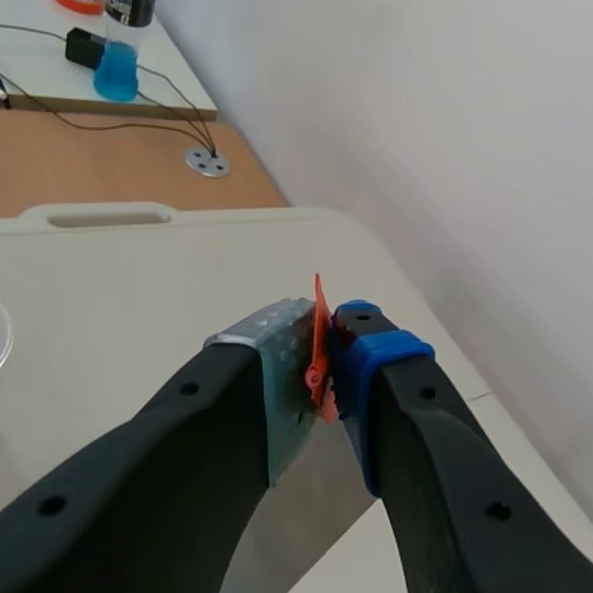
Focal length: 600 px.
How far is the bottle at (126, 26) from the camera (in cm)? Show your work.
True size ≈ 6.0 cm
Endpoints: (106, 24), (147, 30)
Apparent size = √((147 - 106)² + (30 - 24)²) = 41 px
Depth = focal length × true size / apparent size = 600 × 6.0 / 41 = 87.8 cm
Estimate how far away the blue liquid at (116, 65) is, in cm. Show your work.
True size ≈ 8.8 cm
Endpoints: (116, 43), (116, 100)
Apparent size = 100 - 43 = 57 px
Depth = focal length × true size / apparent size = 600 × 8.8 / 57 = 92.6 cm
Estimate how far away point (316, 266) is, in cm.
57.8
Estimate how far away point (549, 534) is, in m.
0.062
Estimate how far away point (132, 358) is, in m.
0.425
